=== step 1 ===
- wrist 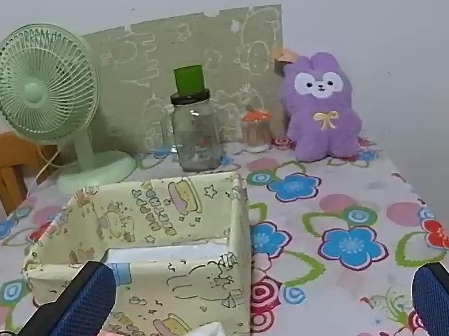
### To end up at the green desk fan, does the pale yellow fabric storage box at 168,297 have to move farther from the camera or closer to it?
farther

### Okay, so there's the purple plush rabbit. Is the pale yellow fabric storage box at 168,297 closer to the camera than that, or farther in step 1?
closer

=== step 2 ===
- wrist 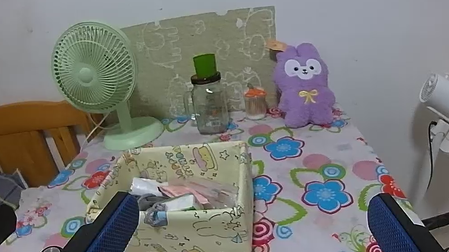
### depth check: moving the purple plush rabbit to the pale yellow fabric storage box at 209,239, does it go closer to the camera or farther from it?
closer

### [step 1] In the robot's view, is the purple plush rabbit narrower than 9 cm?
No.

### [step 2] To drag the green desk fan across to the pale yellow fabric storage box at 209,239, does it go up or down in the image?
down

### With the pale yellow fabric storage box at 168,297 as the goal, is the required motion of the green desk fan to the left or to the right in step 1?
right

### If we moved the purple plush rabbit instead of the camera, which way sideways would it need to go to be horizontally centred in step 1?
left

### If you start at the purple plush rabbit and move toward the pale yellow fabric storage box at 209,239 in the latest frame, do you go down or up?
down

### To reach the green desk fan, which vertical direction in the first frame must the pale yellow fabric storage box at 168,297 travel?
up

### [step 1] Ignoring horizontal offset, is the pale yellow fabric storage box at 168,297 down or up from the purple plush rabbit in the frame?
down

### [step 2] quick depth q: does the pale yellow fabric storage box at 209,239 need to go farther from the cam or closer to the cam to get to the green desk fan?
farther

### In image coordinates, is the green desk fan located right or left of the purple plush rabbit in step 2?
left

